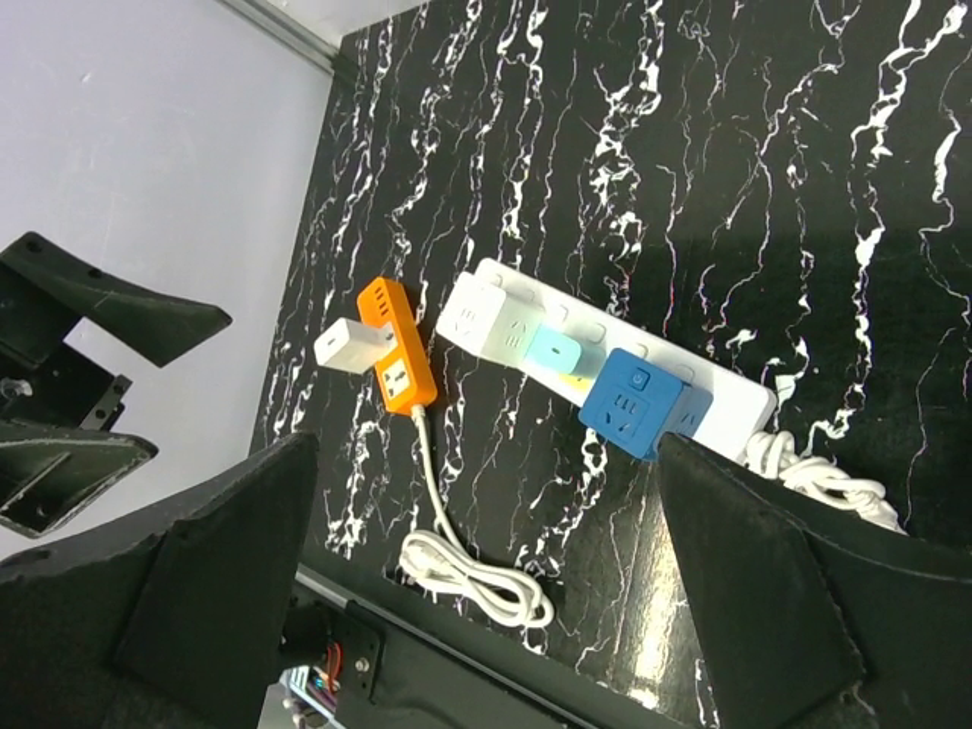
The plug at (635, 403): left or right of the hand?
right
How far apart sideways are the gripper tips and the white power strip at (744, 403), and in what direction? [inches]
7.0 inches to the right
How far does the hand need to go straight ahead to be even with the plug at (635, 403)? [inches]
6.2 inches
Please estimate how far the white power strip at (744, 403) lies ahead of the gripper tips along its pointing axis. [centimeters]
16.6 centimeters
